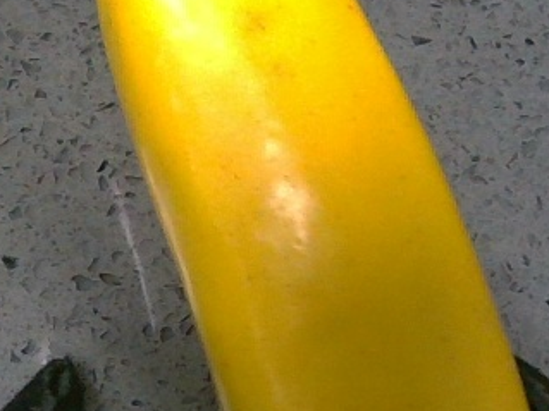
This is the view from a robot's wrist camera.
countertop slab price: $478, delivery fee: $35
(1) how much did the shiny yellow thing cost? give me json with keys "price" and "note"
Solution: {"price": null, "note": "can't tell the price from the photo"}
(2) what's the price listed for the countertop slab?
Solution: the countertop slab is listed at $478.
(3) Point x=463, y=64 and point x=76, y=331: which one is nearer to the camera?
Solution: Point x=76, y=331
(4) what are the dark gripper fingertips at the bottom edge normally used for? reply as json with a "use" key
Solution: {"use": "grasping and holding objects"}
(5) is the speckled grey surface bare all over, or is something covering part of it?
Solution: part of it is covered by a big yellow object.
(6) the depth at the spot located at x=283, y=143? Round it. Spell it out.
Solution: Three inches
